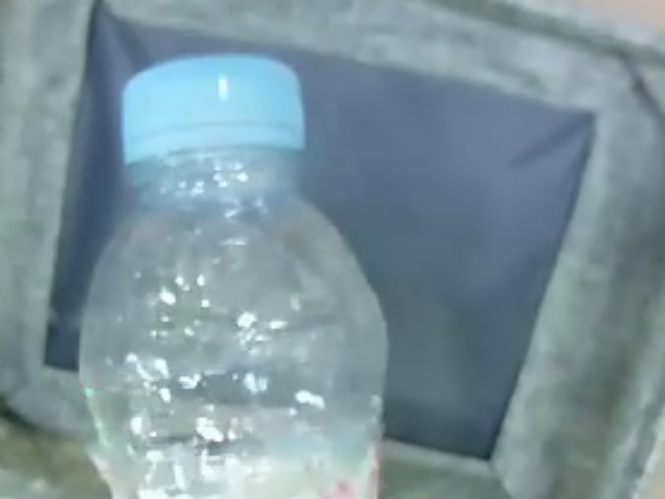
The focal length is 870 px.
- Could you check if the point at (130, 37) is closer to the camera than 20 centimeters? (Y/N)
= N.
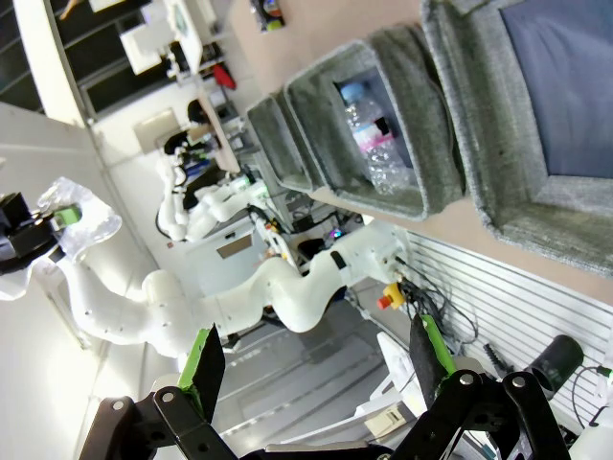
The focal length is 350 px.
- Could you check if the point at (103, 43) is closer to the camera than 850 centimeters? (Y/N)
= Y.
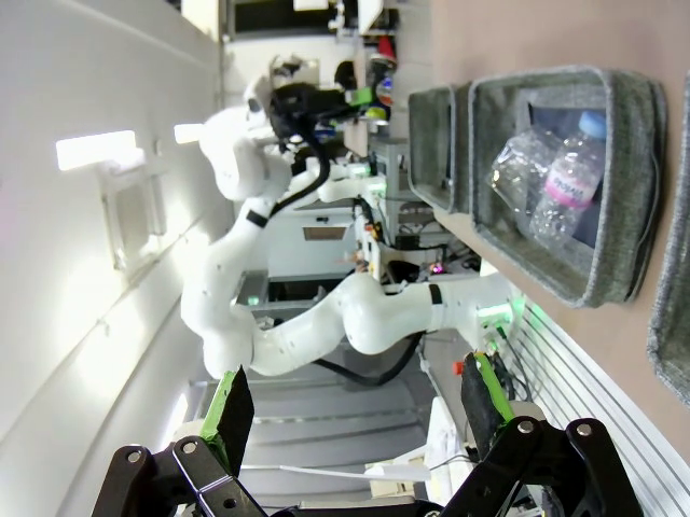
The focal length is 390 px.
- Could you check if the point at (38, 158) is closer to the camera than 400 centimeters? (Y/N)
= Y.
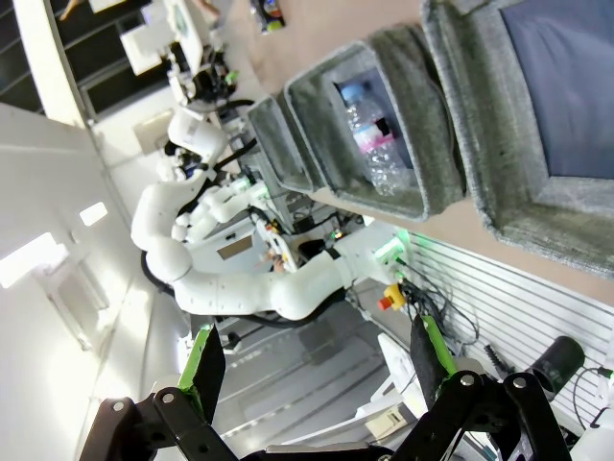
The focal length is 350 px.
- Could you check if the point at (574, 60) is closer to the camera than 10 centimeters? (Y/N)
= N.
